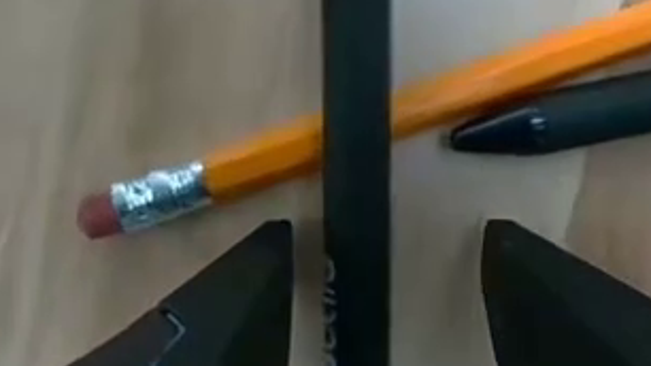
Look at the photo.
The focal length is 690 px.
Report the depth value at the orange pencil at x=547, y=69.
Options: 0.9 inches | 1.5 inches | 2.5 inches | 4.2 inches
4.2 inches
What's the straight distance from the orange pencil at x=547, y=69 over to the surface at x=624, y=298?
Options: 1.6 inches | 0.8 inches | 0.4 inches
1.6 inches
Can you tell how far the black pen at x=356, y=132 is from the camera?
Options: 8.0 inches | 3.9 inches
3.9 inches
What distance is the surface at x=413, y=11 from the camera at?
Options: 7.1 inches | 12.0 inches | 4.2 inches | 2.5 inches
4.2 inches
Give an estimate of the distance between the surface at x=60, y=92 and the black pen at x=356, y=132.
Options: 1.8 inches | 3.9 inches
1.8 inches
